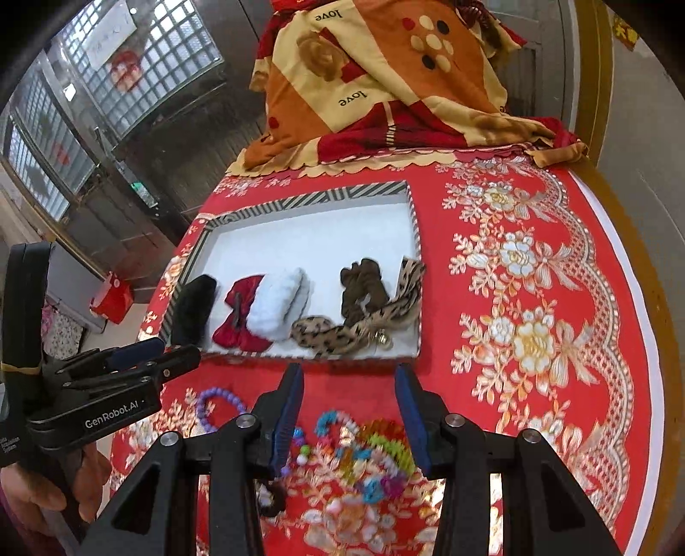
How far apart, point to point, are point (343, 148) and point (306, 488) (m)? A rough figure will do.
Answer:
About 0.51 metres.
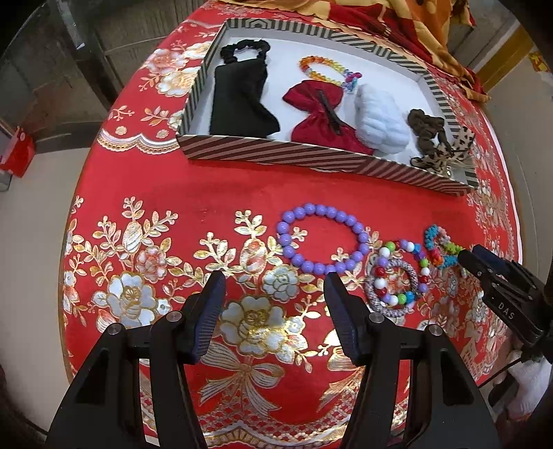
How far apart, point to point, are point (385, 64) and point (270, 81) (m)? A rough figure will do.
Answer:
About 0.21 metres.
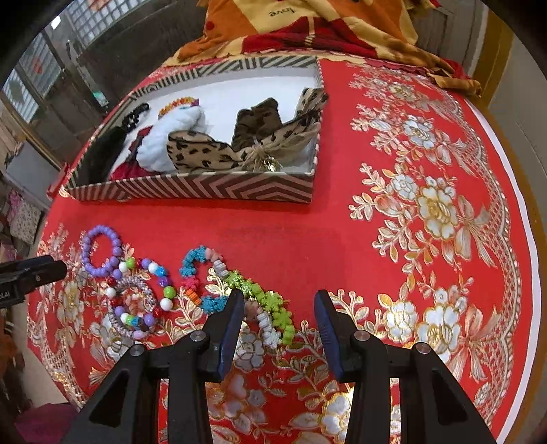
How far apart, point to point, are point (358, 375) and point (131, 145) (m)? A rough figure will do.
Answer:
About 0.33 metres.
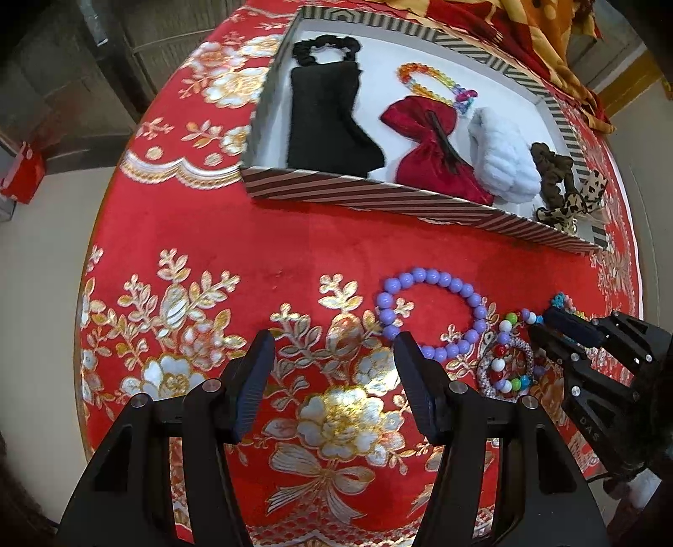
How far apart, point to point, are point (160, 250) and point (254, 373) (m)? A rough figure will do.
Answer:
About 0.11 metres.
